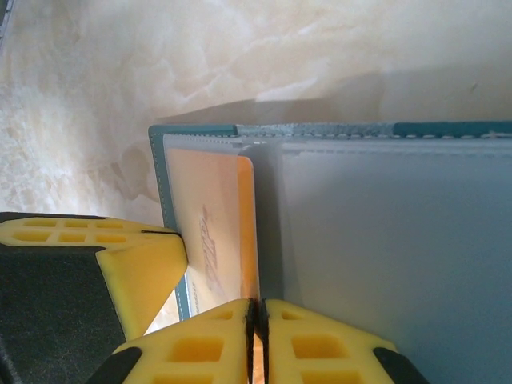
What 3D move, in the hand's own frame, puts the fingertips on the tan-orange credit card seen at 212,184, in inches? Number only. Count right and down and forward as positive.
-0.6, -1.2, 1.1
